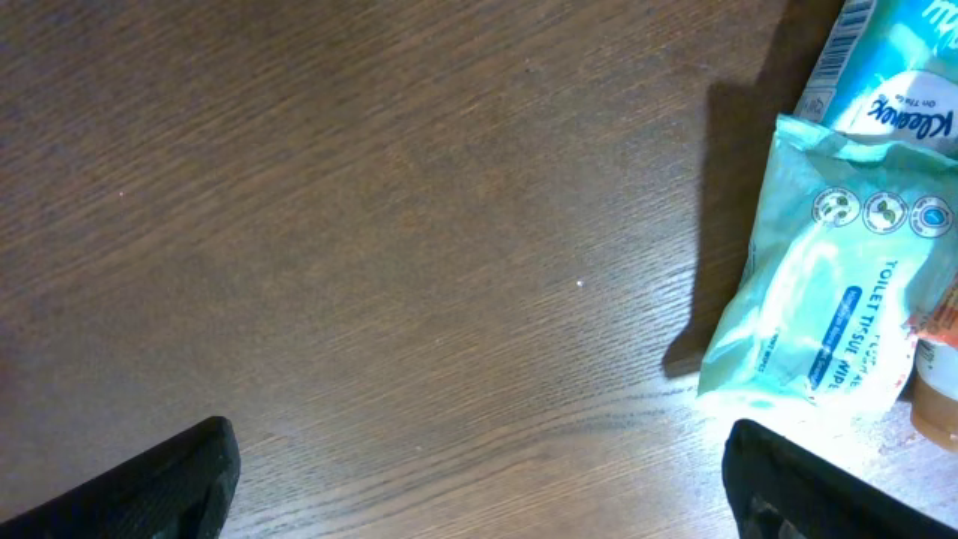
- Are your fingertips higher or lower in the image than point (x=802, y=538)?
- higher
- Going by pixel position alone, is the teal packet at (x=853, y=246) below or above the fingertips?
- above
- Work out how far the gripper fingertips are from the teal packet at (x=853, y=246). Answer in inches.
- around 6.2 inches
